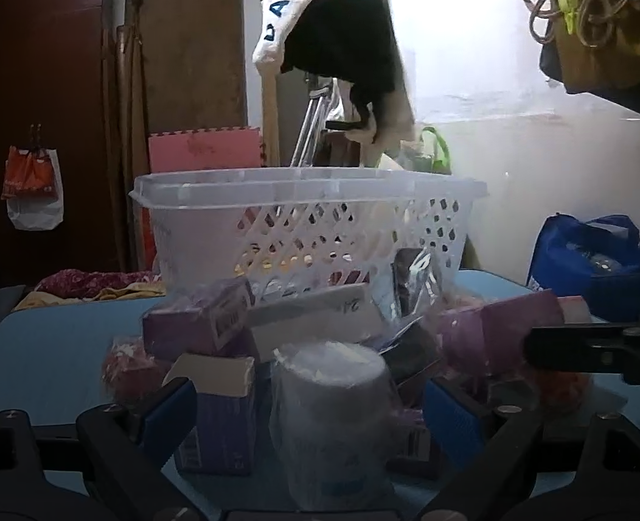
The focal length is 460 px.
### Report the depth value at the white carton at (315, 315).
9.9 in

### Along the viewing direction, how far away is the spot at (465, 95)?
45.1 in

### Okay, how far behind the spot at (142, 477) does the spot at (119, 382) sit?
7.0 in

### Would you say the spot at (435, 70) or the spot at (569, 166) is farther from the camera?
The spot at (435, 70)

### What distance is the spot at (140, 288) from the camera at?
47.7 in

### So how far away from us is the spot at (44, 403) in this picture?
9.8 in

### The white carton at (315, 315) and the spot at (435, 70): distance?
47.7 in

